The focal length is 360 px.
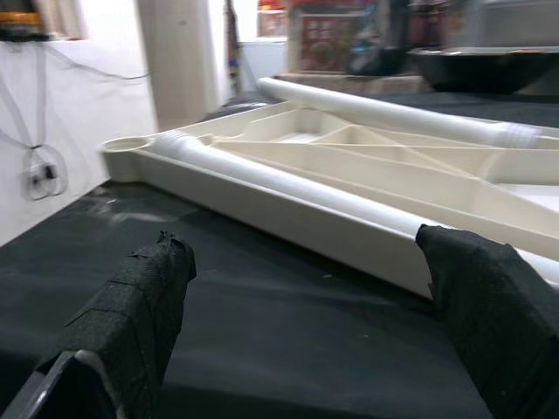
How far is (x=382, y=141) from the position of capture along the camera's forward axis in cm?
40.0

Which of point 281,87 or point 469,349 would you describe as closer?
point 469,349

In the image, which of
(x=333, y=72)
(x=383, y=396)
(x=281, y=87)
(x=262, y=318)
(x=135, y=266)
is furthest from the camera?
(x=333, y=72)

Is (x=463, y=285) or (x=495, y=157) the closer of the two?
(x=463, y=285)

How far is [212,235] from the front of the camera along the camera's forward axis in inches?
10.16

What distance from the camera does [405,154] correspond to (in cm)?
33.6

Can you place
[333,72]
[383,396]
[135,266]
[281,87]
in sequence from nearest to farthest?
[135,266]
[383,396]
[281,87]
[333,72]

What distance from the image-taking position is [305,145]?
34.2cm

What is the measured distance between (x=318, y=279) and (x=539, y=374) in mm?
156

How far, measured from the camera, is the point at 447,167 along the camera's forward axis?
320 mm

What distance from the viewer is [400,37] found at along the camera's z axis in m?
1.060

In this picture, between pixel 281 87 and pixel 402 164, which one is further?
pixel 281 87

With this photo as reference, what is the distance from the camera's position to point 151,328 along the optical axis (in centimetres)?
7.4

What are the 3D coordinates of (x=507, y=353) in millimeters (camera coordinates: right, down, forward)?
(42, 27, 67)

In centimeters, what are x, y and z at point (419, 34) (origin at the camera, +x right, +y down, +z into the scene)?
(39.7, -52.7, 106.4)

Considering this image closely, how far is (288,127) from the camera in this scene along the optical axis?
49.6cm

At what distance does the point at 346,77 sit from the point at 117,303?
1.126 metres

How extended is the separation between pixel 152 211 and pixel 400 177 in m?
0.208

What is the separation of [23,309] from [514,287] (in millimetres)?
229

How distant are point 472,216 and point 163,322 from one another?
0.187 metres

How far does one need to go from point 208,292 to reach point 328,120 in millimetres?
326

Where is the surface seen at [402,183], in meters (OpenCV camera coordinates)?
(0.095, -0.022, 0.295)

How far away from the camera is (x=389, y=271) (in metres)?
0.198
